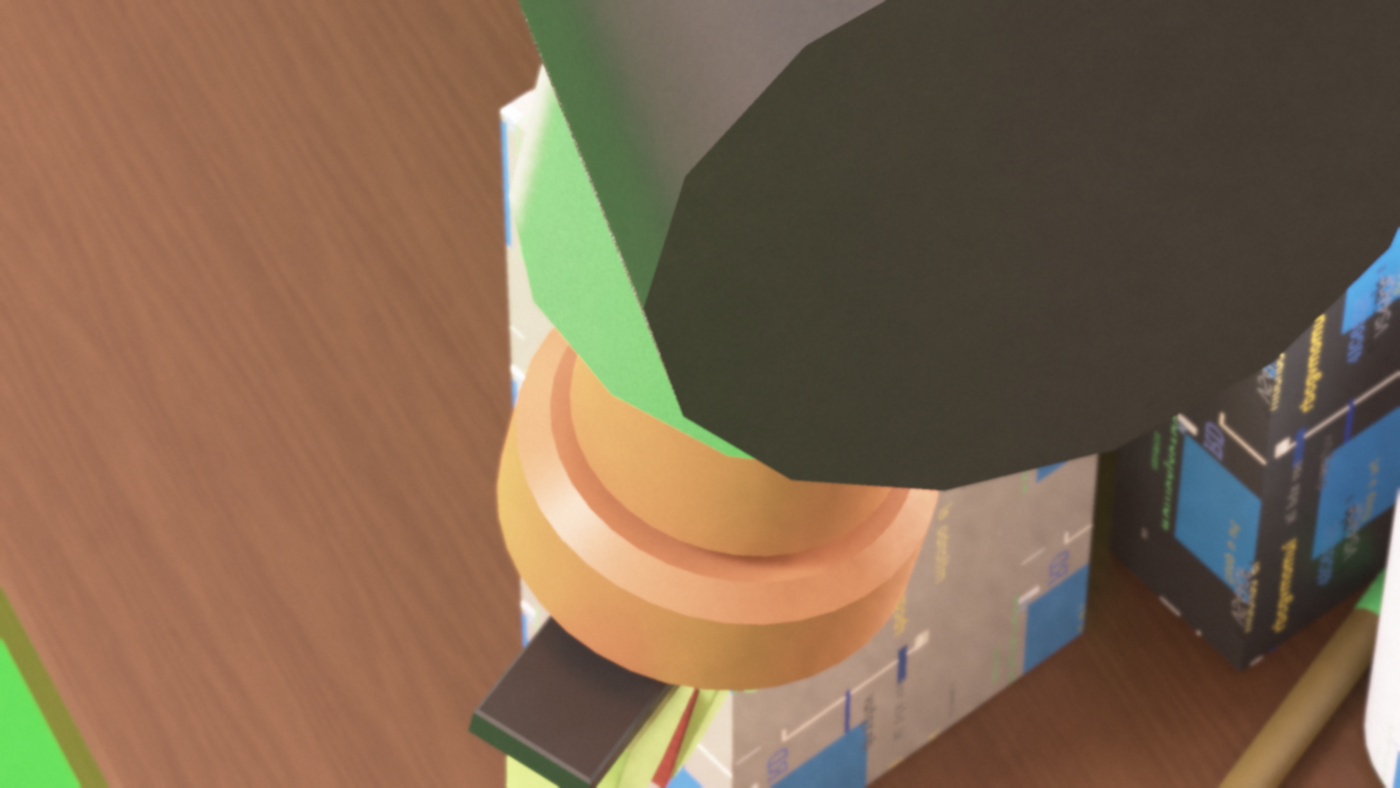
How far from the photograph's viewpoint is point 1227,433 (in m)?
1.134

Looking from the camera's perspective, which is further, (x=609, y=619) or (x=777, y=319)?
(x=609, y=619)

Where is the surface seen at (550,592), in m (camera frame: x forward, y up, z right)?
(0.820, -0.028, -0.021)

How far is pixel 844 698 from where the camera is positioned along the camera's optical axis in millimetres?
1134

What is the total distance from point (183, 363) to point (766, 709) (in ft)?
0.594

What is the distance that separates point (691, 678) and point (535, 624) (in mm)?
342

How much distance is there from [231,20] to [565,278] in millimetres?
543

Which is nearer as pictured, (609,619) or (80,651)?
(609,619)

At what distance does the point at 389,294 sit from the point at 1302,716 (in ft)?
0.716

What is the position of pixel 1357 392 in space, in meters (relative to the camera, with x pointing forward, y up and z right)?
(1.135, 0.000, 0.127)

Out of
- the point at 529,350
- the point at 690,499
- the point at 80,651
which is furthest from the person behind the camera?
the point at 80,651

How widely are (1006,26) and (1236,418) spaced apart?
467 mm

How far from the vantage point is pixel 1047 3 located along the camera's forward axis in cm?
66.7

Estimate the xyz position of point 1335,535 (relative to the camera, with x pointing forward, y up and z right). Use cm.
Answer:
(116.9, -2.8, 12.6)

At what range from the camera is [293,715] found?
1175 mm

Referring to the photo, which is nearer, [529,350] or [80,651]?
[529,350]

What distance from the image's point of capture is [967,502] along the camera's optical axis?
1.118 m

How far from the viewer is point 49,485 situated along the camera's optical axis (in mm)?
1212

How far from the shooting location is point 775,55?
66.3 cm

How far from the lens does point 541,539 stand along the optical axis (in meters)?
0.816

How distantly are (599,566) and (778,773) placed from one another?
33.1cm

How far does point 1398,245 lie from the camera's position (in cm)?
110.7

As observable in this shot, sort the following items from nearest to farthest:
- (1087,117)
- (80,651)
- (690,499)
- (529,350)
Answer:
(1087,117) → (690,499) → (529,350) → (80,651)
